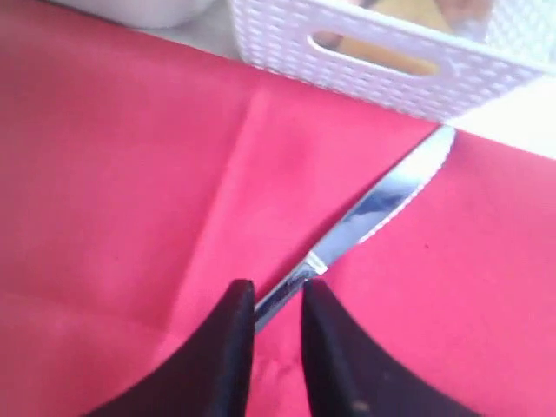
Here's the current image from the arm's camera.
From the lens, the spot at column 479, row 194 is about 22 cm away.
From the lens, the spot at column 241, row 334 is about 10 cm away.
From the lens, the spot at column 299, row 195 is about 21 cm away.
From the lens, the spot at column 433, row 241 is about 21 cm away.
From the lens, the spot at column 222, row 294 is about 20 cm away.
From the lens, the spot at column 499, row 46 is about 24 cm away.
The 3D distance between the spot at column 499, row 46 and the spot at column 241, row 334 comes to 22 cm.
